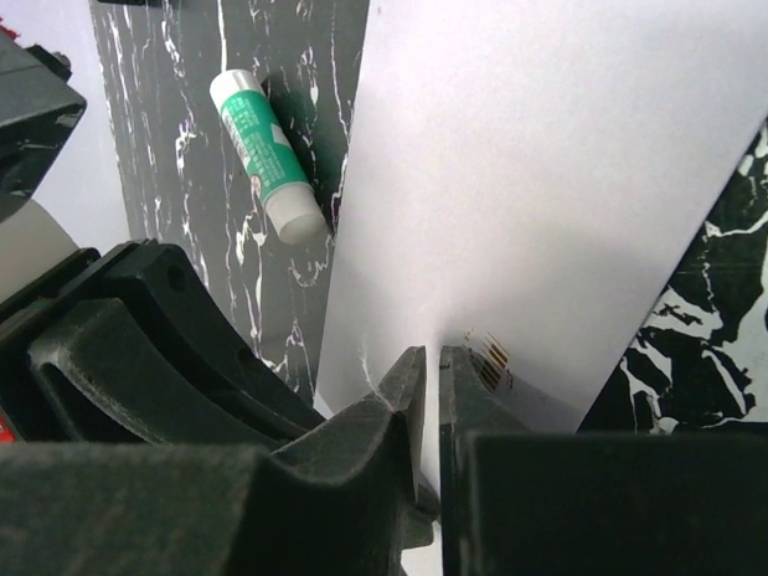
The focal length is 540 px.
Tell me the distance from the viewpoint to the glue stick. Round it.
The camera is 0.21 m from the glue stick.

For a 0.03 m opening, is the glue stick narrow enough? (Y/N)
Y

